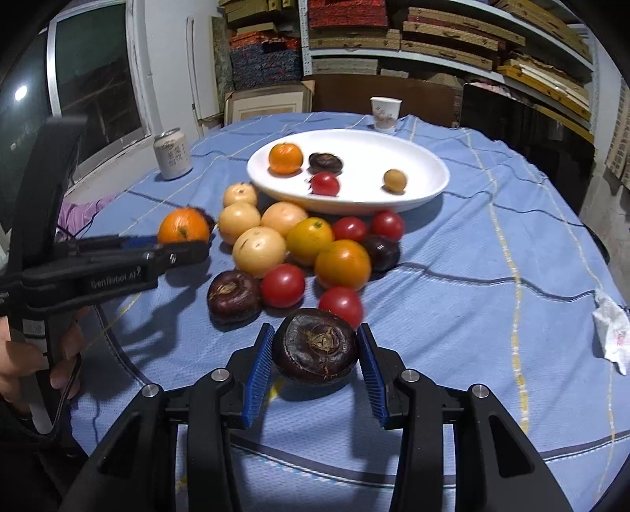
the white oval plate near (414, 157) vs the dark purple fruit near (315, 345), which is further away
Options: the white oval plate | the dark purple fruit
the white oval plate
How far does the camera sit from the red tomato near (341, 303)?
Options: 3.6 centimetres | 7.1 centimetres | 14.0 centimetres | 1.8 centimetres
14.0 centimetres
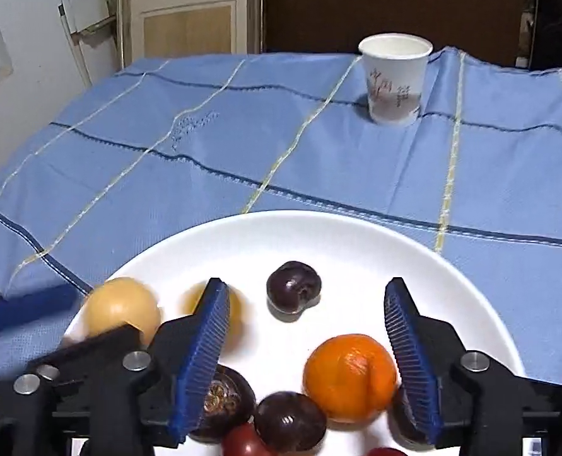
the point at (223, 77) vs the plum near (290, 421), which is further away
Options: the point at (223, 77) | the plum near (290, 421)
the point at (223, 77)
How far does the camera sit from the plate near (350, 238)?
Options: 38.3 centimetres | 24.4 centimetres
24.4 centimetres
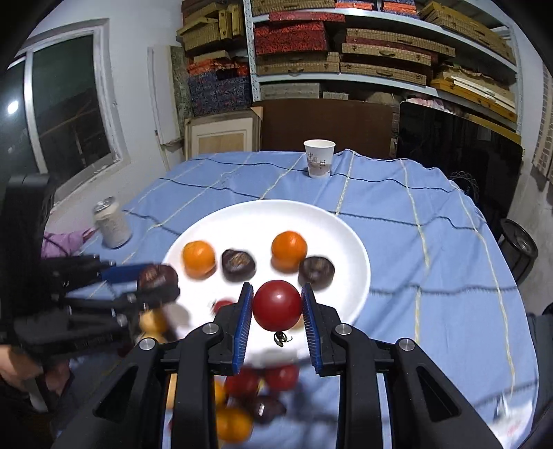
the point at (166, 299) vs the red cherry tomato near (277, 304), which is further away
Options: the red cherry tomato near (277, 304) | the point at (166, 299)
the point at (166, 299)
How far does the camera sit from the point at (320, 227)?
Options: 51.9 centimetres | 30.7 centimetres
30.7 centimetres
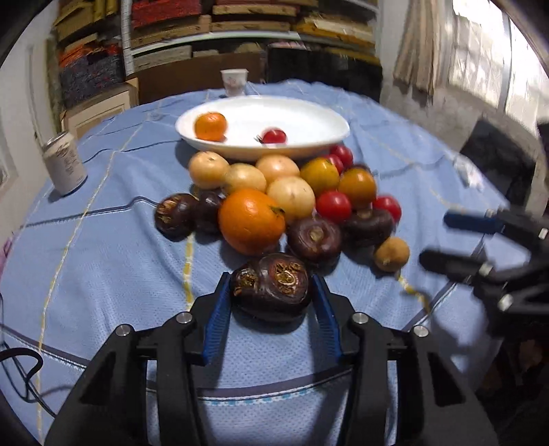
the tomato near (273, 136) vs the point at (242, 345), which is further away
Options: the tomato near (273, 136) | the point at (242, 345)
the tomato near (273, 136)
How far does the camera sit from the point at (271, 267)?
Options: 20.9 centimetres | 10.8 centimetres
10.8 centimetres
